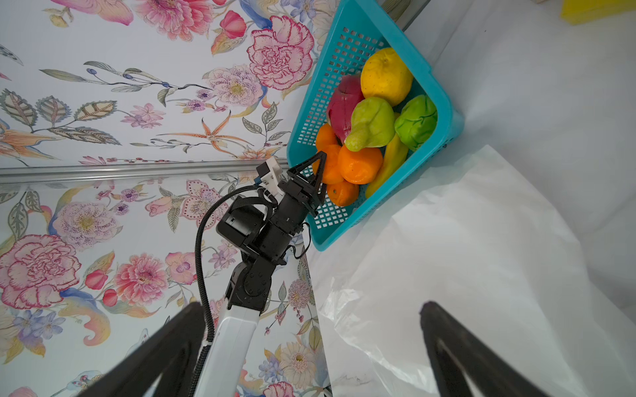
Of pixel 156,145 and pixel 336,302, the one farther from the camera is pixel 156,145.
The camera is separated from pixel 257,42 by 39.2 centimeters.
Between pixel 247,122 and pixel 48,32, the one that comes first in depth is pixel 48,32.
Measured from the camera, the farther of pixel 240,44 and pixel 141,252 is pixel 141,252.
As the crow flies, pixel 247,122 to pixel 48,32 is 35.3 centimeters.
